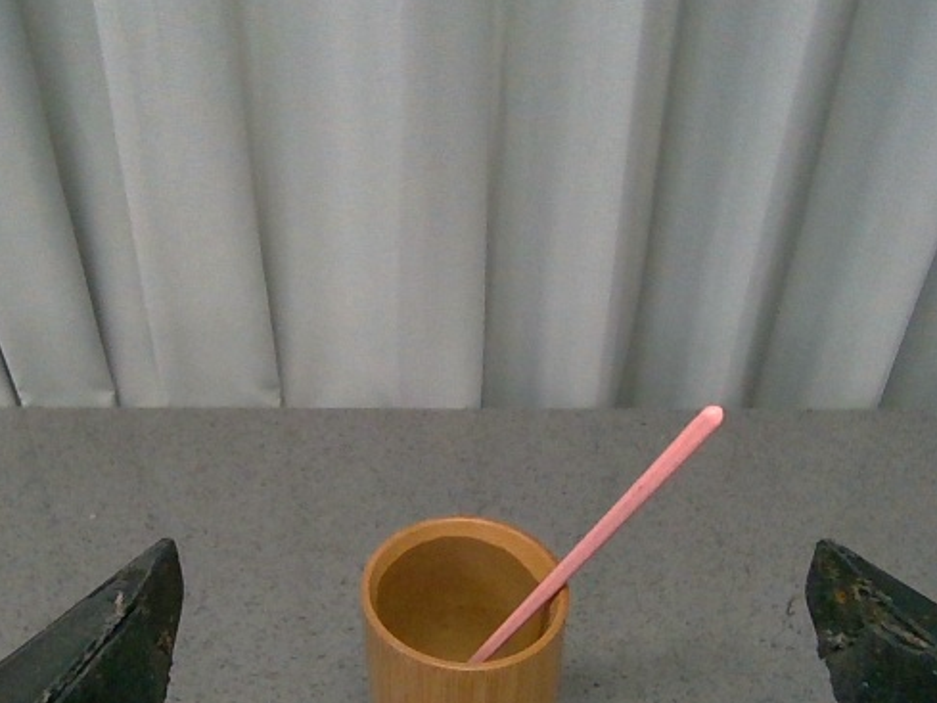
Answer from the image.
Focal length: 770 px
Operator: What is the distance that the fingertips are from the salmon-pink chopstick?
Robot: About 0.125 m
